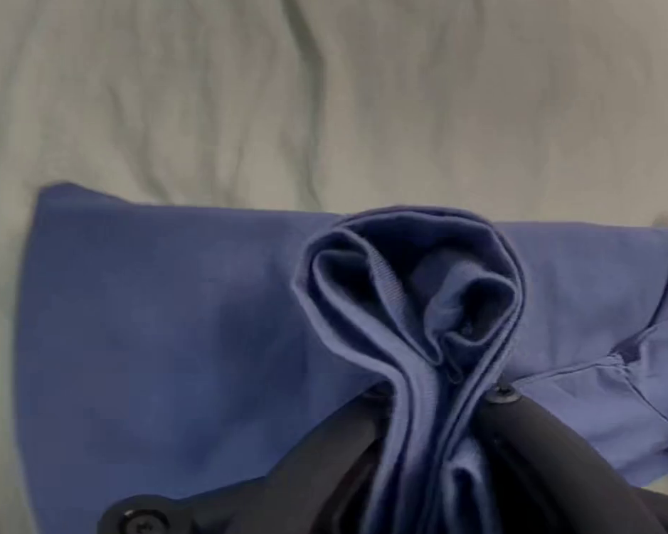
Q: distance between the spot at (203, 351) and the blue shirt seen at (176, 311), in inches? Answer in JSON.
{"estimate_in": 0.6}
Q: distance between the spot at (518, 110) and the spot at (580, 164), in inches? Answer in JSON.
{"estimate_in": 1.9}
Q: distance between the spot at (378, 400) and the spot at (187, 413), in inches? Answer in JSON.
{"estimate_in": 3.0}
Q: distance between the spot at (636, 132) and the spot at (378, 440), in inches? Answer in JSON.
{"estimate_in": 10.2}
